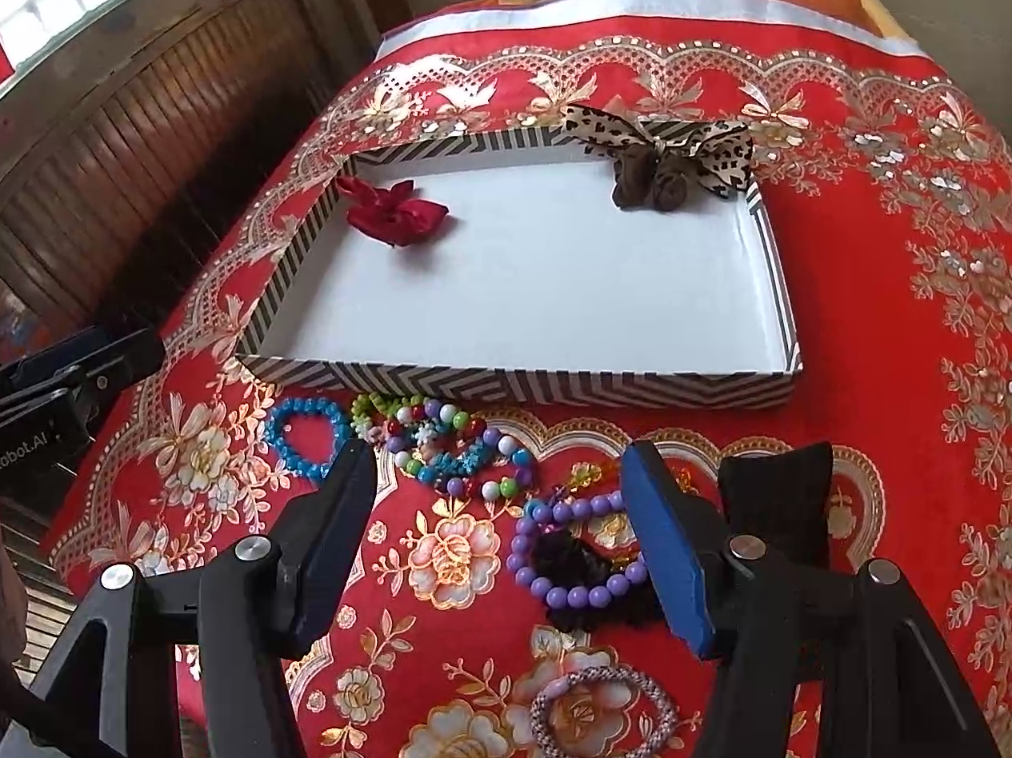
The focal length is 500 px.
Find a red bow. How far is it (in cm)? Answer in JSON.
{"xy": [395, 217], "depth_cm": 36.0}
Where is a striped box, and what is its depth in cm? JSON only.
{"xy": [368, 377], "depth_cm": 26.6}
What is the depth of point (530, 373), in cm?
23.1
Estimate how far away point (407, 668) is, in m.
0.192
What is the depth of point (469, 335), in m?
0.303
